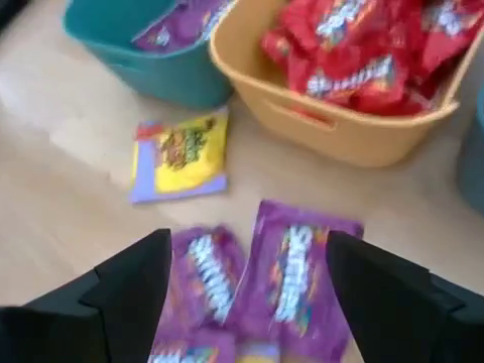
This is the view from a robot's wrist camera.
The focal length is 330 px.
the yellow packet at 182,152 side-to-side offset from the jaws - left: 4 cm
forward reach from fingertips to the yellow packet at 182,152 - 15 cm
